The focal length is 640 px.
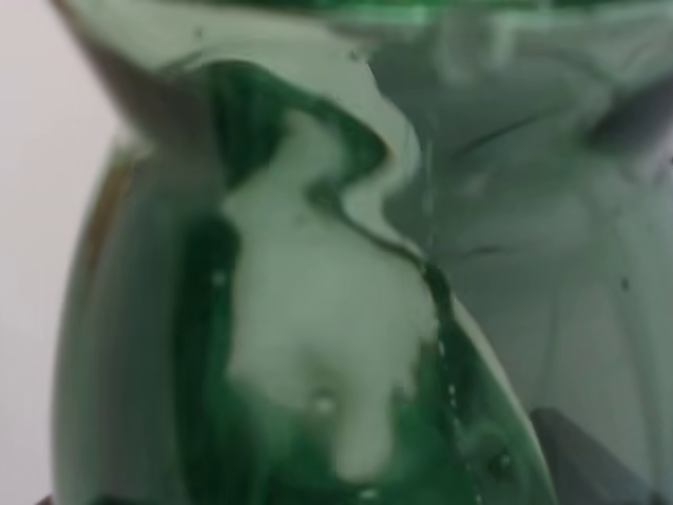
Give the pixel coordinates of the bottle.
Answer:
(316, 273)

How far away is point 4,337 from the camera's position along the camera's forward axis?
7.19 inches

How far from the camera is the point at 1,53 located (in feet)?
0.66

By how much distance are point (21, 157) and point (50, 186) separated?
12 mm

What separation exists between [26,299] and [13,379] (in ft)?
0.08

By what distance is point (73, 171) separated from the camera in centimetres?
21.0

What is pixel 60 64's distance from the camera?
0.703 ft

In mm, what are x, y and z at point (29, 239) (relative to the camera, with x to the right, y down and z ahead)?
(-92, -4, 195)

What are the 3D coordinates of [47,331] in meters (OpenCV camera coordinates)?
(-0.085, 0.023, 0.191)

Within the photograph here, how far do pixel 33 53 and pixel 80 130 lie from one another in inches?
1.08

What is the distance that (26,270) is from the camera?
192 mm

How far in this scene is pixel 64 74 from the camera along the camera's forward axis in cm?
21.4

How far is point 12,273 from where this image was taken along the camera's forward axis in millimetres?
189

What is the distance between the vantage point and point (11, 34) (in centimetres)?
20.5
